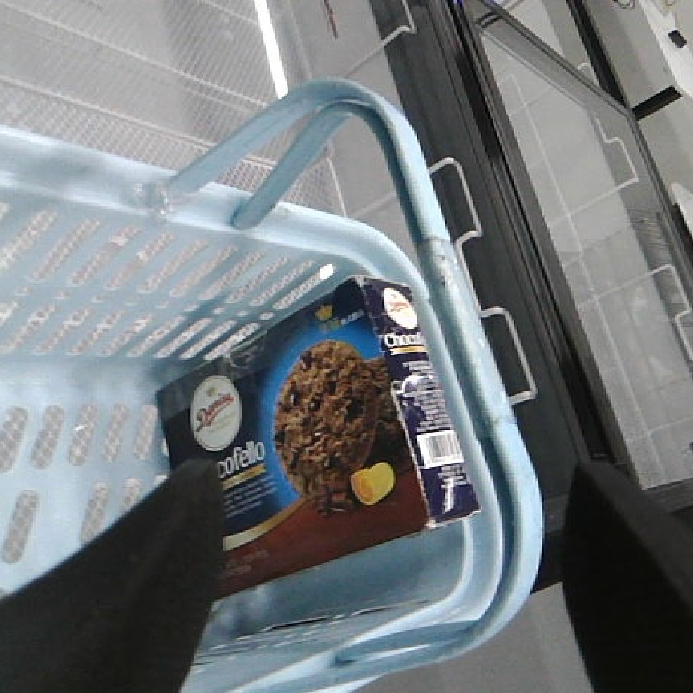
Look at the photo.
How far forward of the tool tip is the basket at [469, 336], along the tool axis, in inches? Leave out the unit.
3.2

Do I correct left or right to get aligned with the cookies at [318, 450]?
left

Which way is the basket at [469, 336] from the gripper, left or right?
right

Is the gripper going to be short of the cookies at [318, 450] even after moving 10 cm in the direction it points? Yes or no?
Yes

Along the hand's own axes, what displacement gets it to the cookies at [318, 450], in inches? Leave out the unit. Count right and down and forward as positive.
(-1.4, 4.2, 7.7)

